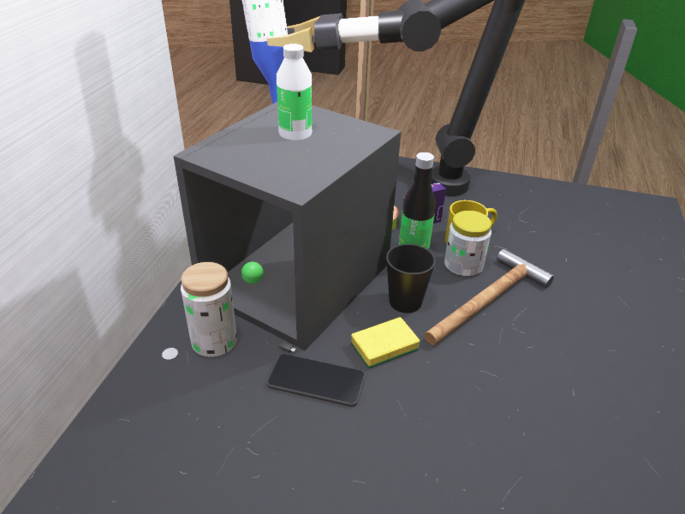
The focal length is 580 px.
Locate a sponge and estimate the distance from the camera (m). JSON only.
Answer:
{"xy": [384, 343], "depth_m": 0.946}

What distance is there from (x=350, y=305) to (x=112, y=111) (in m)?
0.738

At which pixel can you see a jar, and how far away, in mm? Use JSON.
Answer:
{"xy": [209, 308], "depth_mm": 875}

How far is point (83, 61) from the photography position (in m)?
1.207

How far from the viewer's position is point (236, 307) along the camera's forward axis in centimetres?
101.5

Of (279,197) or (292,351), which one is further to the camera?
(292,351)

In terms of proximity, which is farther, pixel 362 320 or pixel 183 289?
pixel 362 320

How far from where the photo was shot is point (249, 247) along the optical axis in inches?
44.21

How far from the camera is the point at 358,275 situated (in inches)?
40.94

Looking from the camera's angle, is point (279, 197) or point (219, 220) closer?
point (279, 197)

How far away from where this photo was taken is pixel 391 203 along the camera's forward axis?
1.053 metres

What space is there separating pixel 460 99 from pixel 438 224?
0.894ft

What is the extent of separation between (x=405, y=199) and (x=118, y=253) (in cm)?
78.6

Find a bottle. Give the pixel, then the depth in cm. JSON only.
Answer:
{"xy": [419, 205], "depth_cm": 105.0}

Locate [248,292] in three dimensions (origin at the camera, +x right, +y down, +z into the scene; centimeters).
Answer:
(-16.9, 6.4, 104.8)

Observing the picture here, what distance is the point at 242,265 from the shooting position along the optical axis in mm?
1109

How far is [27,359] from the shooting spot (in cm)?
120.7

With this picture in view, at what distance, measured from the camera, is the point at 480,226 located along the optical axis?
1.069 meters

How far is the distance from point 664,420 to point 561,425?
0.160 metres

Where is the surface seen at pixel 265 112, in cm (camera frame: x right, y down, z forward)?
(-13.6, -25.3, 102.1)
